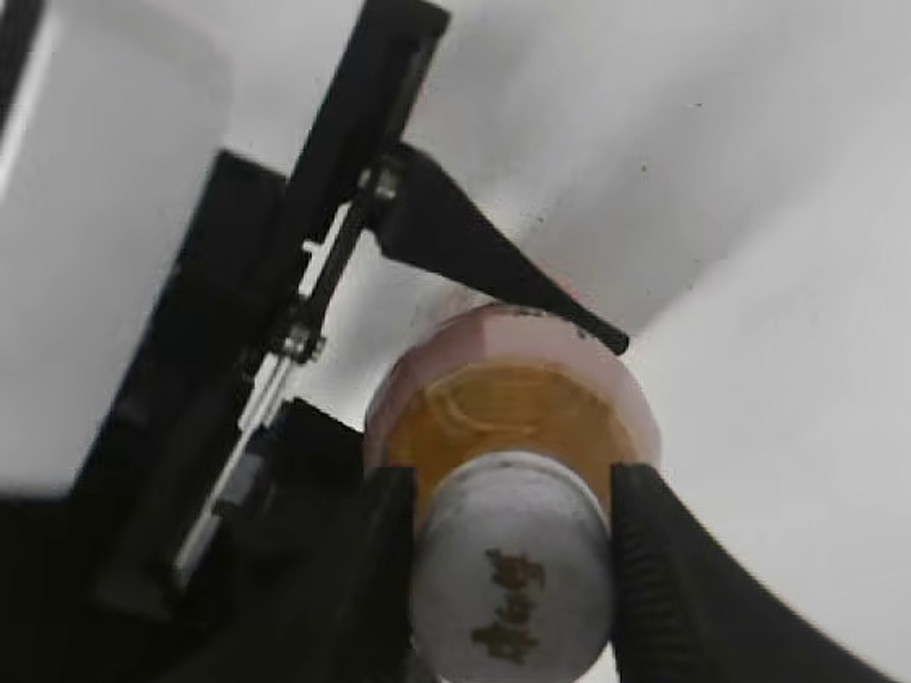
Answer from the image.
the white cap at (512, 578) camera depth:
10.6 centimeters
